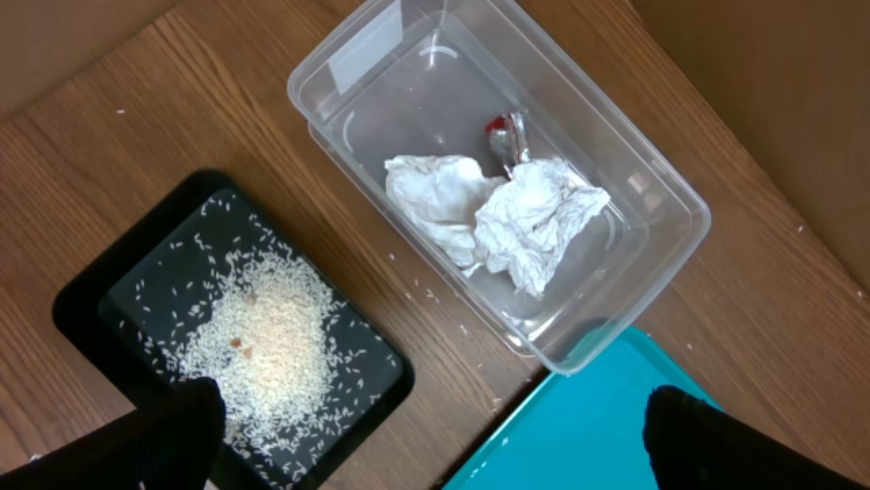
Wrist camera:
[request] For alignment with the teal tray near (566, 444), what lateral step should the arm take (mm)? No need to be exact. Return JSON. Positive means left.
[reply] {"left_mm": -127}
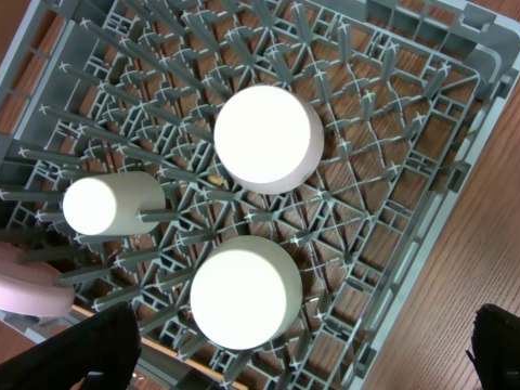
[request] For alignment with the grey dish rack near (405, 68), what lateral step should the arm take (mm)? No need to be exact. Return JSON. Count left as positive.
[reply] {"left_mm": -118}
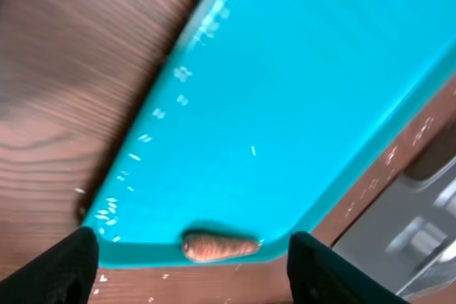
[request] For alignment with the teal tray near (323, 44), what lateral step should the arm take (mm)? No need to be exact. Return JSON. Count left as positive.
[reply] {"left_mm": -97}
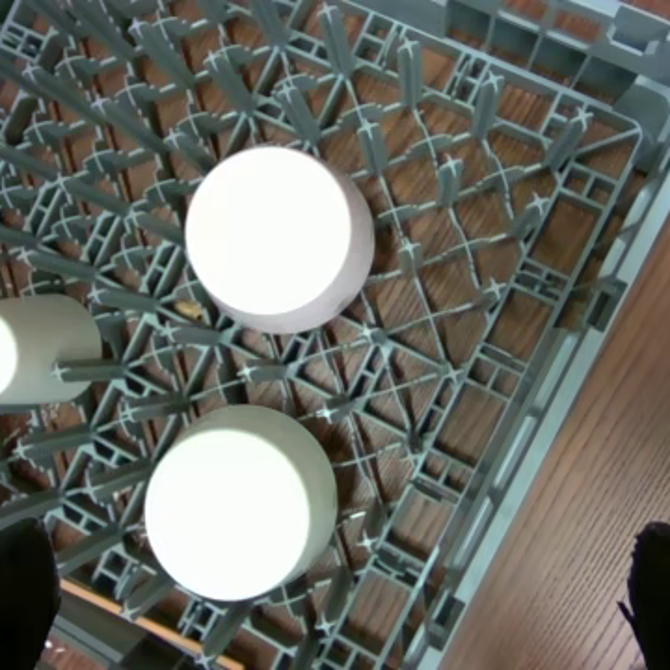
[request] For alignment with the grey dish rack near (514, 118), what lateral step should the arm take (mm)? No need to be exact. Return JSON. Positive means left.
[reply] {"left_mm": -118}
